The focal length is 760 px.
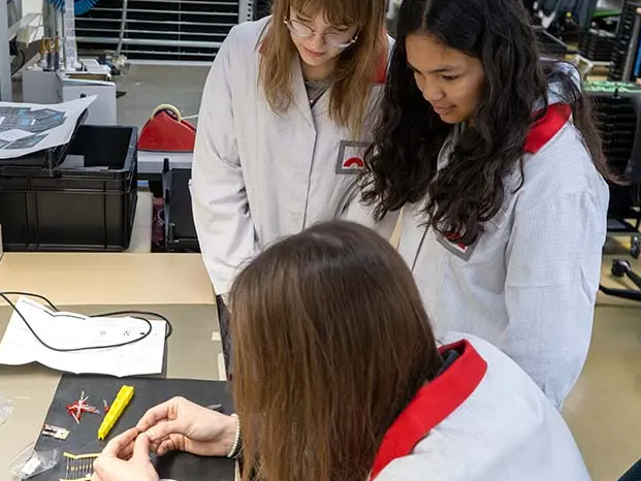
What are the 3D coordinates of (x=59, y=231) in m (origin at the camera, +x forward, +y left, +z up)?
(1.75, 0.61, 0.02)

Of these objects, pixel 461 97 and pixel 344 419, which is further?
pixel 461 97

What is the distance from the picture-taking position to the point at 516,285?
1063 mm

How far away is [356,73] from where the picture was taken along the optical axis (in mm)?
1288

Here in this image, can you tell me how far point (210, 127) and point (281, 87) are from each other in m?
0.21

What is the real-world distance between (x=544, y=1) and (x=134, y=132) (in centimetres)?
642

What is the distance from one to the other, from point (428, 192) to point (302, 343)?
51cm

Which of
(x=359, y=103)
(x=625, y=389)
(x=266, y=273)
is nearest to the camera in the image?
(x=266, y=273)

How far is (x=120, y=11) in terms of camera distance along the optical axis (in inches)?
157

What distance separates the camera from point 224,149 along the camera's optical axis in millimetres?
1487

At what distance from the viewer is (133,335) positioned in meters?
1.39

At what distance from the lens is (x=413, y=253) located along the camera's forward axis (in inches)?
49.4

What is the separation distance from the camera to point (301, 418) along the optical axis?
2.55 feet

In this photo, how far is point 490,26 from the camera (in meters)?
0.99

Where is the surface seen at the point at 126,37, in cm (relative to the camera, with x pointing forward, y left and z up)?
(384, 100, 105)

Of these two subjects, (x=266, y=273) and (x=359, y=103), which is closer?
(x=266, y=273)

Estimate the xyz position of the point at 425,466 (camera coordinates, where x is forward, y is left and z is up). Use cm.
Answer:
(70, -9, -20)

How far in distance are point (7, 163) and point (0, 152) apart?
1.5 inches

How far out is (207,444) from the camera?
111cm

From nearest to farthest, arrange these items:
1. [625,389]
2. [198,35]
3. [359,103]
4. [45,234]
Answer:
1. [359,103]
2. [45,234]
3. [625,389]
4. [198,35]

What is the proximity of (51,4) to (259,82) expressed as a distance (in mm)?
1917

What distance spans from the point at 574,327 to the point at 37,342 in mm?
883
